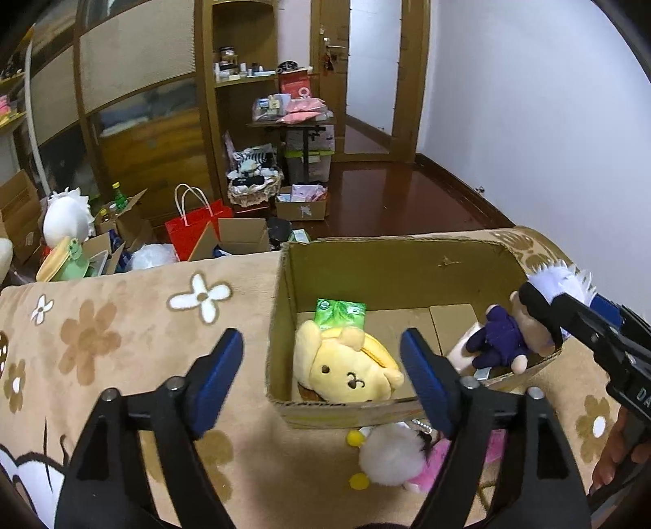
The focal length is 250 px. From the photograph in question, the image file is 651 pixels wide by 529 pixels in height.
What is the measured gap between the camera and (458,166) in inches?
59.07

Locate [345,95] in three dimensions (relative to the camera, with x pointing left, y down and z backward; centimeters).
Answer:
(-16.5, -120.6, -146.9)

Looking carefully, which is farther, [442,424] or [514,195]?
[514,195]

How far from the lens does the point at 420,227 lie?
4.171ft

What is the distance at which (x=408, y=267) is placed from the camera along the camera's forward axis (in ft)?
0.807

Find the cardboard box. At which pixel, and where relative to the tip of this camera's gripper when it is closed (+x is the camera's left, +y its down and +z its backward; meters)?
(390, 261), offset (-0.067, -0.040, -0.109)

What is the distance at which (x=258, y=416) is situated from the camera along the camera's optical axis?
0.676 ft

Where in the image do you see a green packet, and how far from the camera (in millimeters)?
(340, 313), 251 millimeters

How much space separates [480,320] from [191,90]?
4.341 ft

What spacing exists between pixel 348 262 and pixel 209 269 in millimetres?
226

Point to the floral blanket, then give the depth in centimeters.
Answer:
[122, 326], 26.5 centimeters

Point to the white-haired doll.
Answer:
(525, 330)

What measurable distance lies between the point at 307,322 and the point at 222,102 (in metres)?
1.231

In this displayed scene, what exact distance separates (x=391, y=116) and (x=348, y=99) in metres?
0.377

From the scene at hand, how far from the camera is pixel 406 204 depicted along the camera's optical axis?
144.3 centimetres

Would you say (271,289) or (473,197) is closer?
(271,289)

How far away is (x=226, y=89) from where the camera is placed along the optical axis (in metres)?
0.963

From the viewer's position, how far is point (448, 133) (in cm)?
148.9

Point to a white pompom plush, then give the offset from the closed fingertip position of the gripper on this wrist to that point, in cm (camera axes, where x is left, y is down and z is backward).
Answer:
[390, 456], offset (-5.3, 11.3, -1.7)

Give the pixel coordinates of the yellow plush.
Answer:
(350, 366)

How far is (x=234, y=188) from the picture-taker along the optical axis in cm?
105.9

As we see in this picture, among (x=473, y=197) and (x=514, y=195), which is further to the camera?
(x=473, y=197)

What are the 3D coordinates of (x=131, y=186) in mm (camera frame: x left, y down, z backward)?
(1041, -432, -1022)
